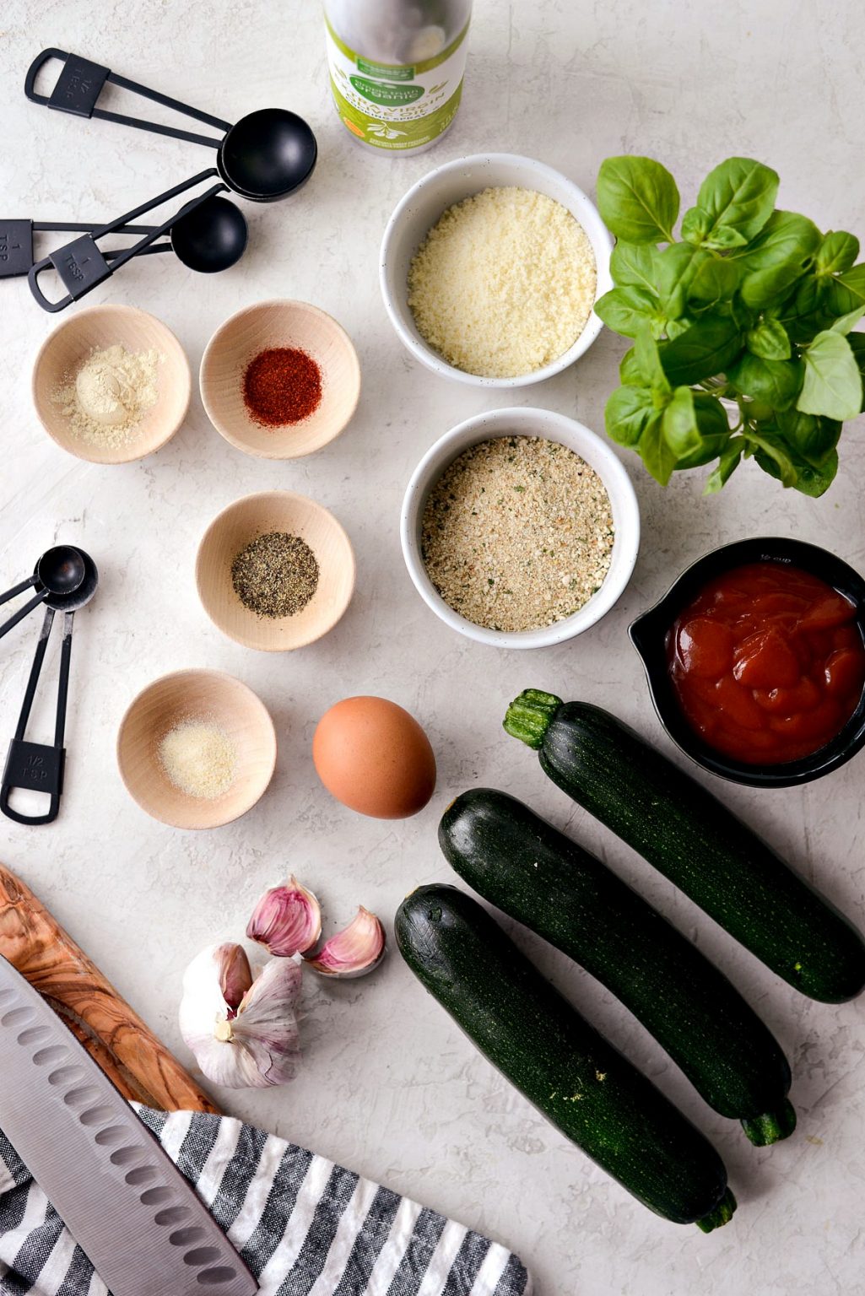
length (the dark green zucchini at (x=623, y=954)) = 202 millimeters.
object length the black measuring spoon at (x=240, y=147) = 135 millimeters.
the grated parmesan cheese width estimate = 84 millimeters.
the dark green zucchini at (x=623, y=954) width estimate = 38 millimeters.
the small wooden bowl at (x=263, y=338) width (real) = 71 millimeters.
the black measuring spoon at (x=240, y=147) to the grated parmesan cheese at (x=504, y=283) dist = 137 millimeters.
